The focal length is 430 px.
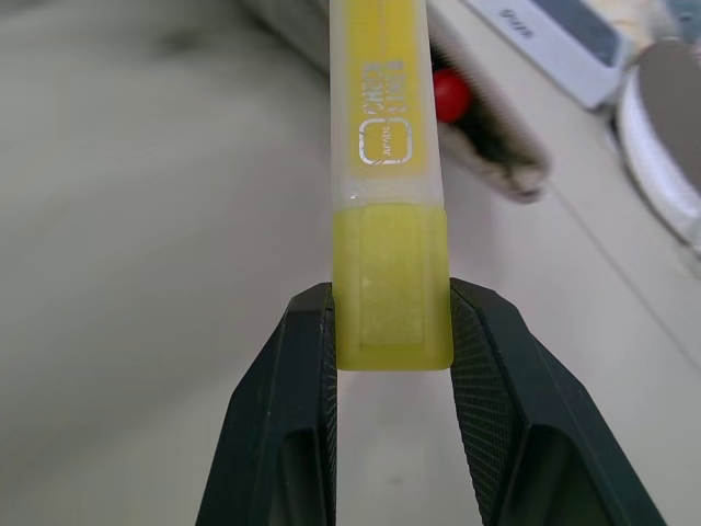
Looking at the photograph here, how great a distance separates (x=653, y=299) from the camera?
0.27 m

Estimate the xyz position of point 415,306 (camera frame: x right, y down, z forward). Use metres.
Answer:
(0.014, 0.009, 0.089)

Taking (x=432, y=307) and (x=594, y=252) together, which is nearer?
(x=432, y=307)

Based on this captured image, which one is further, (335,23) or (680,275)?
(680,275)

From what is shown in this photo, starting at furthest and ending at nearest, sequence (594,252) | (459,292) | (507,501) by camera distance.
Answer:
(594,252), (459,292), (507,501)

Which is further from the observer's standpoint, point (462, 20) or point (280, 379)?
point (462, 20)

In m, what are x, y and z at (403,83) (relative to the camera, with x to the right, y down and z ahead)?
(0.014, -0.042, 0.103)

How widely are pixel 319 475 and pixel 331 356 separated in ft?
0.07

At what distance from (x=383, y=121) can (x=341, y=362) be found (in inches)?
2.16

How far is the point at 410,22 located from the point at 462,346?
8.1 centimetres

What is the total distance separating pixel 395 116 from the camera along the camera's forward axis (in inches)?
3.94

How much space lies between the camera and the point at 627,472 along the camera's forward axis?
2.14 inches

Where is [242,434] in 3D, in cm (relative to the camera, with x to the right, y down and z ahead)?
(-1.4, 2.3, 5.9)

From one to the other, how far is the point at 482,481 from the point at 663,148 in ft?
1.08

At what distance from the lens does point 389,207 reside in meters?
0.09

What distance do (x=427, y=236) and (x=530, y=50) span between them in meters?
0.30

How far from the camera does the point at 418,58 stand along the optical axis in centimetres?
10.6

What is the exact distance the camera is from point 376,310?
0.09 metres

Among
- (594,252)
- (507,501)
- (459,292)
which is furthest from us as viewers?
(594,252)

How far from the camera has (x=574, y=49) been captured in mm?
316

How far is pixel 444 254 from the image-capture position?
9.2 centimetres

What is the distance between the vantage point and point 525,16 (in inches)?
12.34

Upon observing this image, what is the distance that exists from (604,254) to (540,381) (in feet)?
0.81
